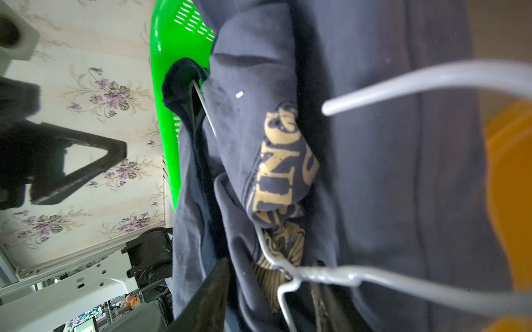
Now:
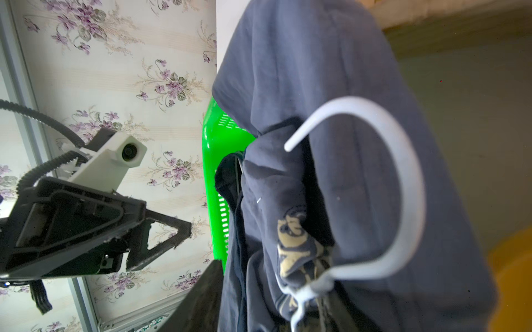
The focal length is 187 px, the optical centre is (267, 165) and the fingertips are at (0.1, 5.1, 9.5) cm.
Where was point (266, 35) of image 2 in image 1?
out of view
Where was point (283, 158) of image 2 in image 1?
[275, 43]
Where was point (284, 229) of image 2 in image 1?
[274, 124]
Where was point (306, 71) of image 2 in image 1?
out of view
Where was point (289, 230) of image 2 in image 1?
[280, 125]
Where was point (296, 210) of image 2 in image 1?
[289, 104]
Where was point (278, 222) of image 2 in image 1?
[267, 116]
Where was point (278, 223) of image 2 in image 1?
[267, 117]
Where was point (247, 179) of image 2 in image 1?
[217, 76]
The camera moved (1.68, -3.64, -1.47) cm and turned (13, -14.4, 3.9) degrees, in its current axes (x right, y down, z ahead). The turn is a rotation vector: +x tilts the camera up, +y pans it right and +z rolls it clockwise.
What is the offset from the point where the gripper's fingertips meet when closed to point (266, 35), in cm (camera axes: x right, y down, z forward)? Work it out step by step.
Match in image 1: out of view, so can't triangulate
Estimated depth ≈ 10.3 cm
Right of the camera ≈ -0.1 cm
Down from the camera ≈ -6.7 cm
From the fingertips = (right, down, depth) - fingertips = (-0.1, -6.7, 10.3) - (0.1, 5.1, 9.5) = (-0.2, -11.8, 0.8) cm
Is that point where the fingertips would close? no
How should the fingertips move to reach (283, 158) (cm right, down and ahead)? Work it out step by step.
Match in image 1: (275, 43)
Lens distortion: small
Without the rotation = (275, 43) rotated by (-13, 14.4, -3.9) degrees = (314, 92)
Parallax in y = 92 - 158 = -66 px
Pixels from centre = 92 - 165 = -73 px
Depth = (focal length * move down - pixels from centre * move ahead) / parallax = (187 * (-3.64) - (-73) * (-1.47)) / (-66) = (-680.68 - 107.31) / (-66) = -787.99 / (-66) = 11.9 cm
Right of the camera = (x - centre x) * depth / focal length = (283 - 267) * 11.9 / 187 = 1.0 cm
Down from the camera = (y - centre y) * depth / focal length = (158 - 165) * 11.9 / 187 = -0.4 cm
From the fingertips = (right, down, depth) - fingertips = (1.0, -0.4, 11.9) - (0.1, 5.1, 9.5) = (0.9, -5.5, 2.4) cm
Is that point where the fingertips would close? no
